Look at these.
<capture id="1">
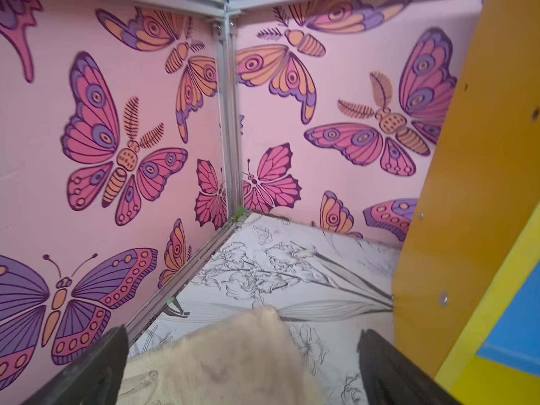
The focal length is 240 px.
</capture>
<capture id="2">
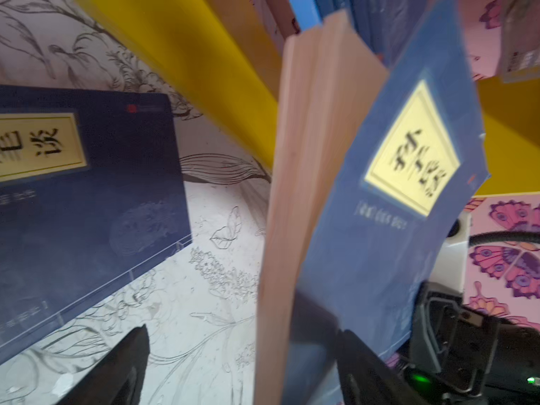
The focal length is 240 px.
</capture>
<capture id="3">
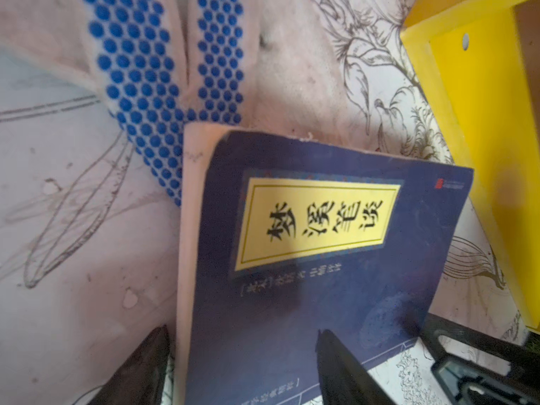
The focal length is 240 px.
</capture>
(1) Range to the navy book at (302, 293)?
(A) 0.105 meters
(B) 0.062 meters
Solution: A
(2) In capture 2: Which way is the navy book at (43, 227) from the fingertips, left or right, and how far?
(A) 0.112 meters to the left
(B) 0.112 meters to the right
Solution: A
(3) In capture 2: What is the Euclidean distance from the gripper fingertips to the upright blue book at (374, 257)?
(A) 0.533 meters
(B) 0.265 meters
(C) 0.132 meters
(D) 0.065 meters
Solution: D
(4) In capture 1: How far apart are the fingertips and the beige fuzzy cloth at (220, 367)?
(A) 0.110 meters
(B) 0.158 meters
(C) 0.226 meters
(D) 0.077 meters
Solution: C
